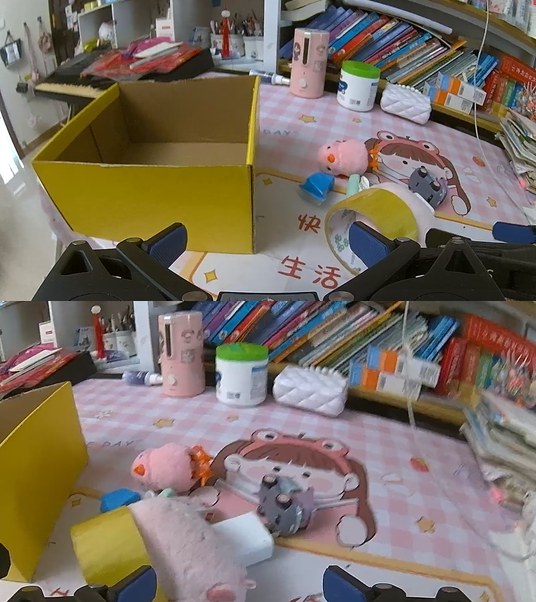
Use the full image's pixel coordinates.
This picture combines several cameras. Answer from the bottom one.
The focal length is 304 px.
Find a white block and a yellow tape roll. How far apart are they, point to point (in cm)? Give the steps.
White block: at (245, 538), depth ≈ 25.7 cm
Yellow tape roll: at (107, 548), depth ≈ 17.2 cm
Offset across the image ≈ 8.6 cm
Depth offset = 25.7 − 17.2 = 8.5 cm
Total distance = √(offset across the image² + depth offset²) = √(8.6² + 8.5²) = 12.1 cm
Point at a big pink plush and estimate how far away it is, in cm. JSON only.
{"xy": [192, 557], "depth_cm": 18.8}
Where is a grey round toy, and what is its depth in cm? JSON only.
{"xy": [285, 508], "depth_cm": 26.9}
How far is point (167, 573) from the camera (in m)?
0.182
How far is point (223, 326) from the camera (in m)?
0.605
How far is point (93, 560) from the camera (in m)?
0.167
